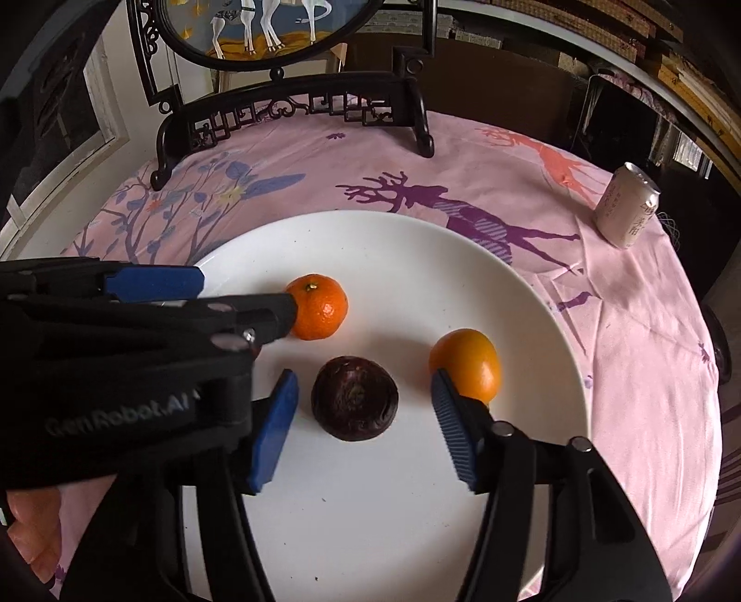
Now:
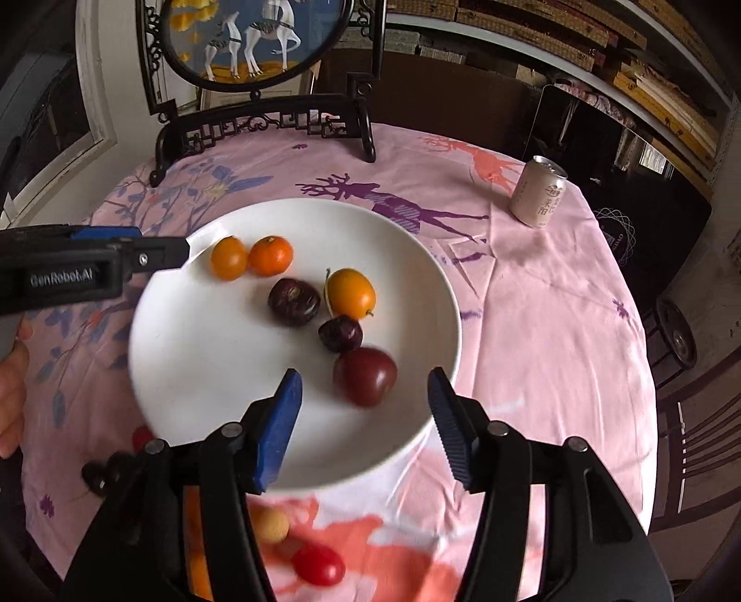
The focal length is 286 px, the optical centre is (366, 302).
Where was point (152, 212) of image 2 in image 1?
[151, 224]
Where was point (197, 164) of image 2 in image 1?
[208, 160]
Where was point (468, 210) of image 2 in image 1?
[556, 225]
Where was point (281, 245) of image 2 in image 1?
[329, 294]
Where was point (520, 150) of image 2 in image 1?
[568, 144]
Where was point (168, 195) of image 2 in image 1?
[171, 201]
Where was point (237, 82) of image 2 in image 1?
[253, 59]
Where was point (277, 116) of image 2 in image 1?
[305, 99]
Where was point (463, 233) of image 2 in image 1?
[559, 261]
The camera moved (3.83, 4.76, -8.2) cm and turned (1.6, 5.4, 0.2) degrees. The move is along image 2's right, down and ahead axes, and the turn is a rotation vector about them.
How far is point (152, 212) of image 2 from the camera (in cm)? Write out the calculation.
Match in image 1: (151, 224)
Lens distortion: too large to triangulate
Depth ~ 31.1 cm
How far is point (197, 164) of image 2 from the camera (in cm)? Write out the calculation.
Match in image 1: (208, 160)
Lens distortion: too large to triangulate
Depth ~ 38.3 cm
